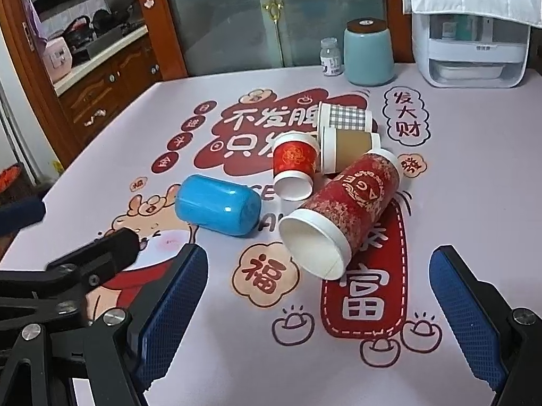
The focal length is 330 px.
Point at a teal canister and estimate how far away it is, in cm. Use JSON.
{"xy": [368, 54], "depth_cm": 67.2}
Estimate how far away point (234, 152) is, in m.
0.576
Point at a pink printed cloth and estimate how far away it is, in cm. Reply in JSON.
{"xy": [517, 226], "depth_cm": 37.4}
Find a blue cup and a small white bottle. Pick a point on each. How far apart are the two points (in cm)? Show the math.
Blue cup: at (219, 205), depth ≈ 39.9 cm
Small white bottle: at (331, 58), depth ≈ 76.1 cm
Difference across the image ≈ 34.9 cm
Depth difference = 76.1 − 39.9 = 36.2 cm
Distance = √(difference across the image² + depth difference²) = √(34.9² + 36.2²) = 50.3 cm
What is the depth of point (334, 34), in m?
0.853
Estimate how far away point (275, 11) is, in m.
0.821
